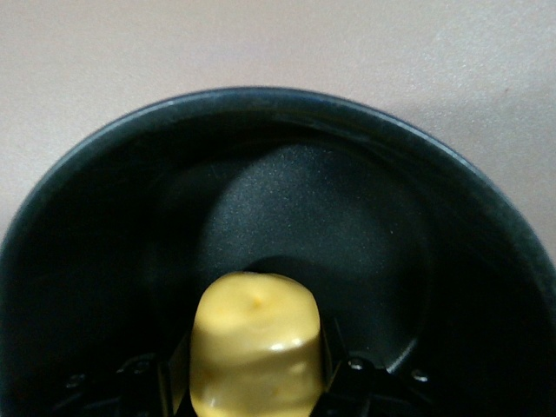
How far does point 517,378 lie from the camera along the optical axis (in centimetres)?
10.1

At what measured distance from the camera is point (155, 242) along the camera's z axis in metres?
0.175

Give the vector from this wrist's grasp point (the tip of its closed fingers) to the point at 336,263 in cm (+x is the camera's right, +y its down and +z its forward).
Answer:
(3.9, -3.3, 0.4)

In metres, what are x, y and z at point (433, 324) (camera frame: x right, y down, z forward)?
(0.075, 0.056, 0.164)

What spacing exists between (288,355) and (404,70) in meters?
0.131

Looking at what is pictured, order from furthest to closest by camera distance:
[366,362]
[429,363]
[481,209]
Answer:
[429,363]
[366,362]
[481,209]

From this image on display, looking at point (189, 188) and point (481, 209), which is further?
point (189, 188)

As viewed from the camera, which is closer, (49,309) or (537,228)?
(49,309)

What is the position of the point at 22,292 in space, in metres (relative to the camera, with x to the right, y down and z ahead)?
(-0.082, 0.026, 0.106)

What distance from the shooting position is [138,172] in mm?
125

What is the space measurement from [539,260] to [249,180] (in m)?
0.119

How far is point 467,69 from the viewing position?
5.81 inches

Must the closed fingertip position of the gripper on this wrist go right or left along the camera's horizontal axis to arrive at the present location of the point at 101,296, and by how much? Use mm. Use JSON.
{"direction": "left", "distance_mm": 68}

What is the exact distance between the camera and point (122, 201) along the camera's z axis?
13.6 cm

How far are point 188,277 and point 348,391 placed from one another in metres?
0.111

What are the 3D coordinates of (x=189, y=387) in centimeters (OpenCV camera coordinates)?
(-3.6, 7.2, 13.5)

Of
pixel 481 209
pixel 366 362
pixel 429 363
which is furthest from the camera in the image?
pixel 429 363

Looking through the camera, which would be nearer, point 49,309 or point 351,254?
point 49,309

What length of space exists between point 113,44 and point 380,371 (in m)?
0.186

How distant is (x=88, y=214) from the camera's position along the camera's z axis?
119 millimetres

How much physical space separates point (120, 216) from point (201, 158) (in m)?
0.046

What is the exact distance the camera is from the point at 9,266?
9.7 centimetres

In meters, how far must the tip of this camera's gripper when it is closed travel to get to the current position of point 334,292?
0.043

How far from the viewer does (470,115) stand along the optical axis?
0.150 meters

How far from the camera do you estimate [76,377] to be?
10.5 centimetres
